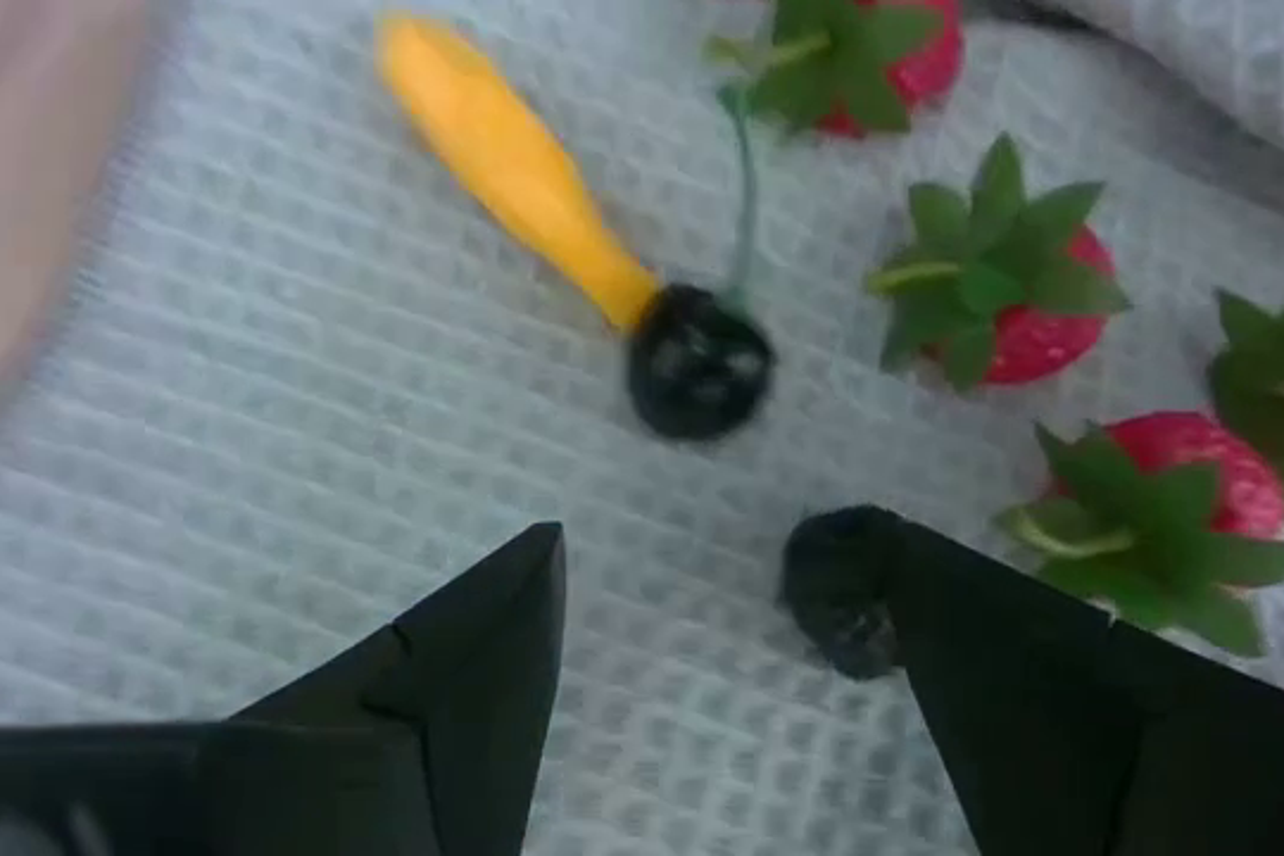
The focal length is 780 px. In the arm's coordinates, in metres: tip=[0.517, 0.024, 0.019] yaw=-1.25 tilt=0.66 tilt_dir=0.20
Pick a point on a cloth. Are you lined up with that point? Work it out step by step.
Cloth: pixel (274, 524)
Going straight down, the gripper lands at: (726, 572)
Gap right in the image ≈ -0.072 m
Gap up in the image ≈ 0.006 m
Image right, in the arm's axes = (cos(yaw), sin(yaw)) = (cos(-1.25), sin(-1.25)) = (0.315, -0.949)
Image up, in the arm's axes = (-sin(yaw), cos(yaw)) = (0.949, 0.315)
Move = gap right · image right + gap up · image up = -0.072 · (0.315, -0.949) + 0.006 · (0.949, 0.315) = (-0.017, 0.070) m
Goal = tip + move = (0.517, 0.024) + (-0.017, 0.070) = (0.500, 0.094) m
Distance to move = √((-0.017)² + 0.070²) = 0.072 m
Lined up (within 0.02 m)? 0.072 ≥ 0.02, so no
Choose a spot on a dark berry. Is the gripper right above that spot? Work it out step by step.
Dark berry: pixel (838, 590)
Going straight down, the gripper lands at: (726, 572)
Gap right in the image ≈ 0.015 m
Gap up in the image ≈ -0.004 m
Image right, in the arm's axes = (cos(yaw), sin(yaw)) = (cos(-1.25), sin(-1.25)) = (0.315, -0.949)
Image up, in the arm's axes = (-sin(yaw), cos(yaw)) = (0.949, 0.315)
Move = gap right · image right + gap up · image up = 0.015 · (0.315, -0.949) + (-0.004) · (0.949, 0.315) = (0.001, -0.015) m
Goal = tip + move = (0.517, 0.024) + (0.001, -0.015) = (0.518, 0.009) m
Distance to move = √(0.001² + (-0.015)²) = 0.015 m
Lined up (within 0.02 m)? 0.015 < 0.02, so yes
